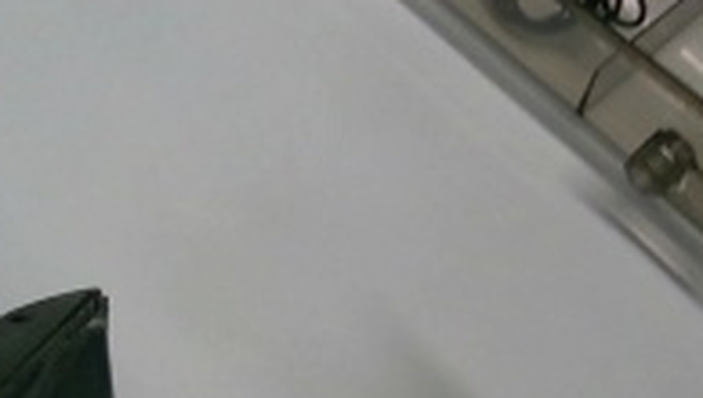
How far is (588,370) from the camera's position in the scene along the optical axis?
0.160 meters

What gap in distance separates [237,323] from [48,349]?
0.087 m

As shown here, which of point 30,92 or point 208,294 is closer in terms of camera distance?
point 208,294

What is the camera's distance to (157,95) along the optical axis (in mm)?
192

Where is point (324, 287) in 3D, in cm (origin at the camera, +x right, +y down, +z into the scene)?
(-0.6, 1.9, 16.9)

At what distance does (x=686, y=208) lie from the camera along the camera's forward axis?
16.4 centimetres

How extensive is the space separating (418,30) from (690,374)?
10.3 cm

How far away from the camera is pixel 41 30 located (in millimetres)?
201

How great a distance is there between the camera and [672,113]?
161 mm

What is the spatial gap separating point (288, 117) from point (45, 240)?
0.201 feet

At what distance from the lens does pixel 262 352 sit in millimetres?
162

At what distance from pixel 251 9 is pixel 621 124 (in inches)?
3.72

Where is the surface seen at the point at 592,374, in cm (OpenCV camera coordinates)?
(5.0, 3.7, 16.0)

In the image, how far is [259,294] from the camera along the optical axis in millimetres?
168

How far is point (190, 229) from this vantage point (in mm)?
175

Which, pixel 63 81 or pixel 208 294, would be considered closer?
pixel 208 294

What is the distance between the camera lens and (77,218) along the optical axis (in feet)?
0.580

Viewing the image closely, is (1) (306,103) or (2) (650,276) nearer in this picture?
(2) (650,276)

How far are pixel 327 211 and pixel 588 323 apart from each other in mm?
62

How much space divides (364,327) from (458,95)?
0.063m

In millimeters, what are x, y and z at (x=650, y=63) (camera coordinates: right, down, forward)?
(59, -27, 158)
